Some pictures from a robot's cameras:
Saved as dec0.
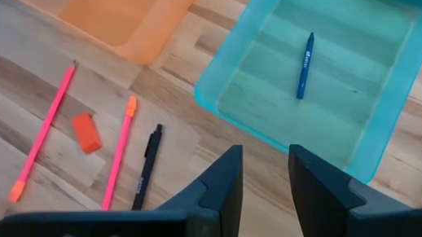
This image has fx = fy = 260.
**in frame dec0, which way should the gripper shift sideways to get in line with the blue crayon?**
right

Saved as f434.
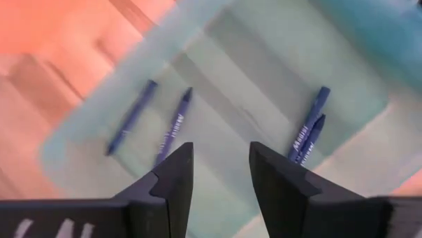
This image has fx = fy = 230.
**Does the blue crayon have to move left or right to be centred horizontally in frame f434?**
right

